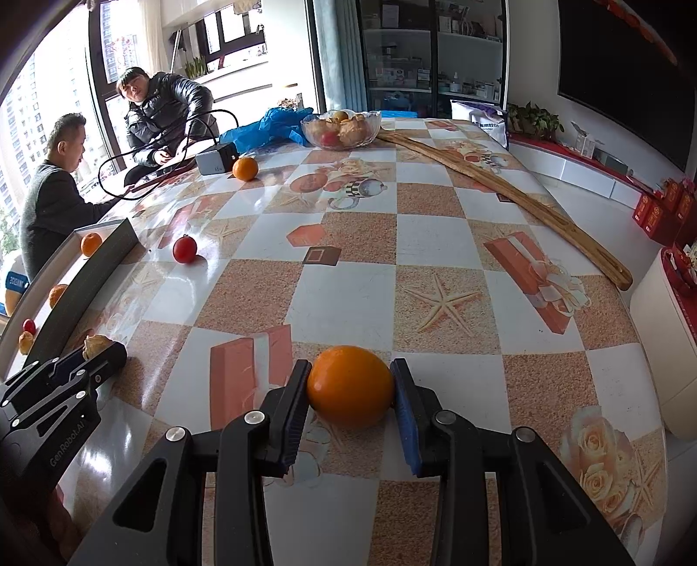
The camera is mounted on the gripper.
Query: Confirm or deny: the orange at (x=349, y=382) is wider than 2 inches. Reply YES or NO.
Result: NO
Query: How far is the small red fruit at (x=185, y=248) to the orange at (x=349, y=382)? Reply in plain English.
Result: The distance separating the small red fruit at (x=185, y=248) and the orange at (x=349, y=382) is roughly 7.2 inches.
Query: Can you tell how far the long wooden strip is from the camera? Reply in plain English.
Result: Along the camera's viewing axis, the long wooden strip is 6.5 inches out.
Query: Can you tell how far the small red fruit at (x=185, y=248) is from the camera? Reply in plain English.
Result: The camera's distance to the small red fruit at (x=185, y=248) comes out to 7.5 inches.
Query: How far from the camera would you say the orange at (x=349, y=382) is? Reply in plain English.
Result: The depth of the orange at (x=349, y=382) is 3.7 inches.
